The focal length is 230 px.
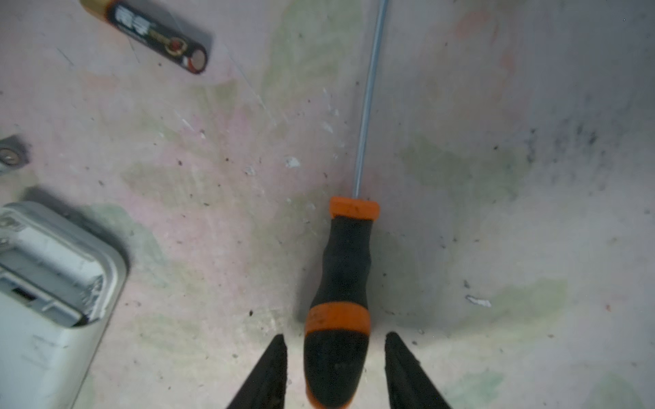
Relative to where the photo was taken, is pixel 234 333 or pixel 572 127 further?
pixel 234 333

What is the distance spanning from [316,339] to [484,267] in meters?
0.076

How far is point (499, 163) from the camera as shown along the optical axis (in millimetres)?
92

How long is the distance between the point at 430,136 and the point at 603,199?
0.073 metres

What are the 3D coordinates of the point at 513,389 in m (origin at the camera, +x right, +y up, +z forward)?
(0.085, -0.077, 0.109)

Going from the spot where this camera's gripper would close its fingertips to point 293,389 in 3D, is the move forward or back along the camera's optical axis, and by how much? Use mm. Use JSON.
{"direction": "forward", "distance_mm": 21}

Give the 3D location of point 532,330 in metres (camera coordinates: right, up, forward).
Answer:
(0.089, -0.048, 0.103)

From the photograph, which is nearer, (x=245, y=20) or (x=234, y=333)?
(x=245, y=20)

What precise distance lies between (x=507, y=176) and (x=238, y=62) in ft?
0.375

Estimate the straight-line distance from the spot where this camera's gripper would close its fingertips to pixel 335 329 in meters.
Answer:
0.022

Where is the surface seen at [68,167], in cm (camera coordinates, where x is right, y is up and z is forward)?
(-11.6, 1.9, 10.1)

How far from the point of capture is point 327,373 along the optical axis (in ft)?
0.251

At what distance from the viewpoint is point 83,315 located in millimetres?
97

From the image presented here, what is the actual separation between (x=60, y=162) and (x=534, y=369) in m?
0.230

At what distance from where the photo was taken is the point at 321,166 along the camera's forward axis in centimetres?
9.6

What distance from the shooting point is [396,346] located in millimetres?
84

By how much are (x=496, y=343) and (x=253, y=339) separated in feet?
0.370

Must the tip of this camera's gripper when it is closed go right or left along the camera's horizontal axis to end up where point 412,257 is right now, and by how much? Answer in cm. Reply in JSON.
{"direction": "right", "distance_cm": 3.5}

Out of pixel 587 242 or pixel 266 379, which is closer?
pixel 266 379

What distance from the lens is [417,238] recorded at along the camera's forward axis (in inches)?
3.87

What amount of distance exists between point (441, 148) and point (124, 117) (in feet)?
0.430

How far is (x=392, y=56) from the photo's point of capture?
8.7 cm

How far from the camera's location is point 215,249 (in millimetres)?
104

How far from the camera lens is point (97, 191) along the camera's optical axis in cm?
10.2

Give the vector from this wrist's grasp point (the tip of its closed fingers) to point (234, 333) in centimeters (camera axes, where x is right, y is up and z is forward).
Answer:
(-4.6, -0.4, 1.7)
